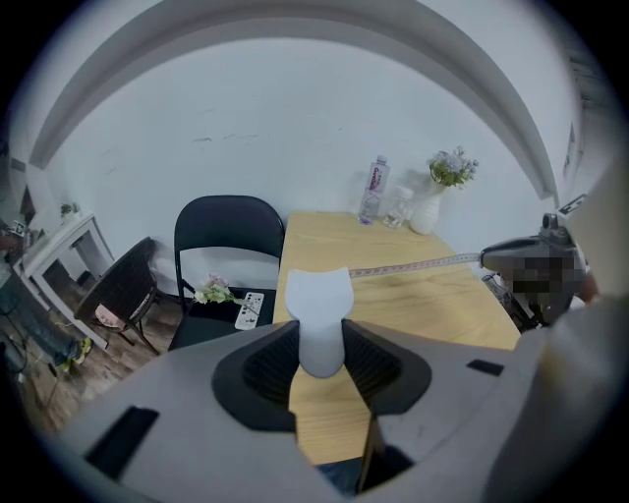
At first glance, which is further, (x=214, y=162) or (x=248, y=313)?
(x=248, y=313)

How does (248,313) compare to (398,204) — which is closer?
(398,204)

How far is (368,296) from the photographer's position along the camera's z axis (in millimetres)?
264

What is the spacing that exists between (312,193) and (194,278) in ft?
2.660

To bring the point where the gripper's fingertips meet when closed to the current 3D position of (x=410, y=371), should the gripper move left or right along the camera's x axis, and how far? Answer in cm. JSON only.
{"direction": "right", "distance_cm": 2.5}

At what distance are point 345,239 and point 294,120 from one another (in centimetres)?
39.3

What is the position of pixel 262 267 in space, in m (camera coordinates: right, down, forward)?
(-0.264, 0.088, 0.695)

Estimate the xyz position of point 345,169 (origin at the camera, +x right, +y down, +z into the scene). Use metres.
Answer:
(0.096, -0.273, 0.464)

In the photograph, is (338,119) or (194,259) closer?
(338,119)

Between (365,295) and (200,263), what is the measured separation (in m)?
0.792

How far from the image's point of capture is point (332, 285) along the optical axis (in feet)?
0.377

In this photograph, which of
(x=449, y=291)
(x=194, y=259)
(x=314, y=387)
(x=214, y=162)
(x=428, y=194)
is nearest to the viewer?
(x=314, y=387)

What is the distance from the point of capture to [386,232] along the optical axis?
1.568 ft

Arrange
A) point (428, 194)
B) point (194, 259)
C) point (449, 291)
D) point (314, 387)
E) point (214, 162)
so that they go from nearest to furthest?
point (314, 387)
point (449, 291)
point (214, 162)
point (428, 194)
point (194, 259)

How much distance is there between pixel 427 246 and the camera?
1.443ft

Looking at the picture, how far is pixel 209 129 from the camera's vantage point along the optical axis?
33.3cm

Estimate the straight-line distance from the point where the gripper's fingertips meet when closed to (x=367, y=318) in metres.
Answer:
0.150

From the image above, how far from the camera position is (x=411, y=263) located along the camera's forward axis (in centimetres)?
35.4

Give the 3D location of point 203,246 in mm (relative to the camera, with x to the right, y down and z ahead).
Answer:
(-416, -13, 469)

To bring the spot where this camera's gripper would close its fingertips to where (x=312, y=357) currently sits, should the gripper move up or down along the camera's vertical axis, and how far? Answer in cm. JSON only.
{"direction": "down", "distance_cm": 2.3}

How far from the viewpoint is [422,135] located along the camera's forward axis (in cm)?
38.9

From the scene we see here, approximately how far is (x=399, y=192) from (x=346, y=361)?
1.647ft

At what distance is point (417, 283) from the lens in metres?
0.299

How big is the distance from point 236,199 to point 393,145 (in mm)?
571

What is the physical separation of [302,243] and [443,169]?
47.1cm

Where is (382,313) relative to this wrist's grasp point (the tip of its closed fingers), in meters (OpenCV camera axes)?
(0.106, 0.059, 0.124)

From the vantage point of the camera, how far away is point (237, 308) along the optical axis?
1.681ft
